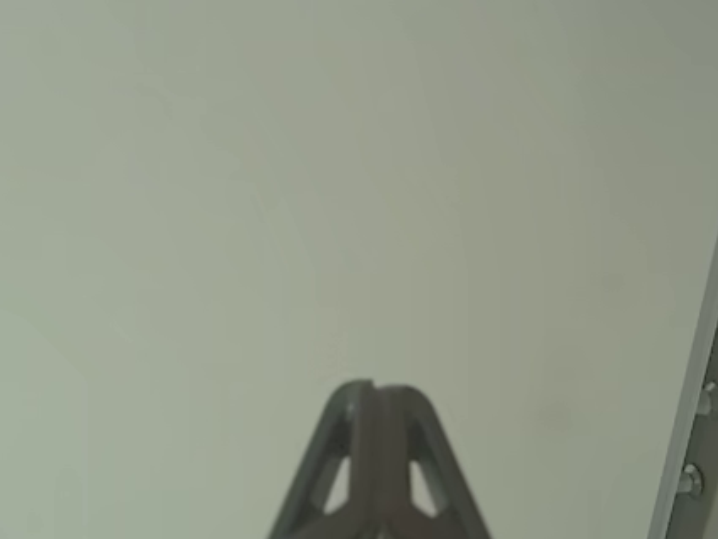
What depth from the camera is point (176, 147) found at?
66.1 cm

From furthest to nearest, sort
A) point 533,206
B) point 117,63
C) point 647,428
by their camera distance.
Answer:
point 647,428 → point 533,206 → point 117,63

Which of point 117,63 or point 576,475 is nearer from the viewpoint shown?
point 117,63

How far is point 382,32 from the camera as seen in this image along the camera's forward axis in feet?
2.117

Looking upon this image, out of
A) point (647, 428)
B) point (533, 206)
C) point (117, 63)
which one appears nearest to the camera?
point (117, 63)

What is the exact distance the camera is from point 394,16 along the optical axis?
0.641 m

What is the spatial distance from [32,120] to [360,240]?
10.83 inches

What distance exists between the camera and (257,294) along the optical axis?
2.350ft

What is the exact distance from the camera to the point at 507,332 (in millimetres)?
757

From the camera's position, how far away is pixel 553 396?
789 mm

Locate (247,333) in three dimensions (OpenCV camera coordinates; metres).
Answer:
(-0.098, 0.058, 0.729)

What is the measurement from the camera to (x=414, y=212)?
2.307 feet

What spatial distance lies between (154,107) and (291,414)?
0.301 metres

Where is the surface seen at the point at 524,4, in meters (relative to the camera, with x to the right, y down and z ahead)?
(0.126, -0.200, 0.646)

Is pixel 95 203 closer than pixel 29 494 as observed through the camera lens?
Yes

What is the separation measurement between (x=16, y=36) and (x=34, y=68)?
2.5cm

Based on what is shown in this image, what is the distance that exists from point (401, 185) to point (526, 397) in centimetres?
24.7

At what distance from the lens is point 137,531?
0.795 m

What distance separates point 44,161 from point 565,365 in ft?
1.606

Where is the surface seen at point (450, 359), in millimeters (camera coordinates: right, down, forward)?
(85, 84, 760)

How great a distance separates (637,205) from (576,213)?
54 millimetres

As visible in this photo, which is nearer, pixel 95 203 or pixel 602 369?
pixel 95 203

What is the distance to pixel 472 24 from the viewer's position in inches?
25.53
